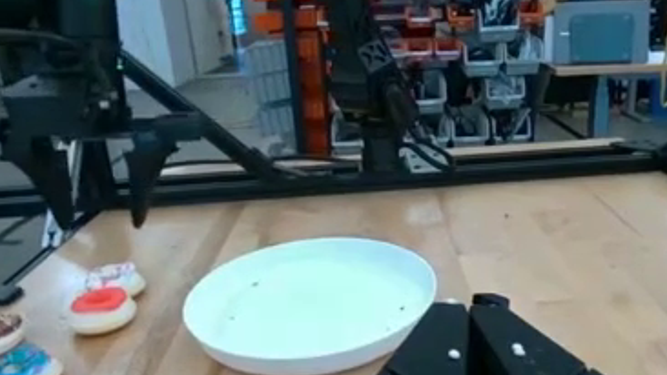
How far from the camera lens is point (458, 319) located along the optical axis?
0.09m

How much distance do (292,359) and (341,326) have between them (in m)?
0.07

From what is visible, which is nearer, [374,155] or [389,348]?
[389,348]

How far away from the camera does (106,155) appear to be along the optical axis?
766 mm

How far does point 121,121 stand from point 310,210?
0.27 meters

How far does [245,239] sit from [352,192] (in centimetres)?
17.1

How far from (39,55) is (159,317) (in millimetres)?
219

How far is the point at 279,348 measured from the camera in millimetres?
426

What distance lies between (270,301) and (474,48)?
198.9cm

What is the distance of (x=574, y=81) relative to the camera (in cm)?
237.3

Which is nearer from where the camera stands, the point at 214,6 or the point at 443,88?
the point at 443,88

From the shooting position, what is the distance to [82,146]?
75.1cm

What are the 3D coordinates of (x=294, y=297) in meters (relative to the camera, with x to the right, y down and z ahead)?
(-0.031, 0.092, 0.497)

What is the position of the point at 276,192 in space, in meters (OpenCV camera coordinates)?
(-0.070, 0.007, 0.767)

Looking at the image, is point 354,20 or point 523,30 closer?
point 354,20

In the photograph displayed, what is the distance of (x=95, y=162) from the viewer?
0.76 meters

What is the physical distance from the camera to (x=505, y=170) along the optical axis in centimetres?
75.0

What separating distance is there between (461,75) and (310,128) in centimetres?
72.3

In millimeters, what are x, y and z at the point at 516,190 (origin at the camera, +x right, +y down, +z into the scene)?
(228, 3, 711)

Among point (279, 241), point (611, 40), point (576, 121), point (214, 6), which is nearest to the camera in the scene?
point (279, 241)

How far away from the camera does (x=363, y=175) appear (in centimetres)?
76.1

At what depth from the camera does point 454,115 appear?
2370mm

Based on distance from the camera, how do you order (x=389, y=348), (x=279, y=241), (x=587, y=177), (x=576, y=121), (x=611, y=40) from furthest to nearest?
(x=576, y=121) > (x=611, y=40) > (x=587, y=177) > (x=279, y=241) > (x=389, y=348)
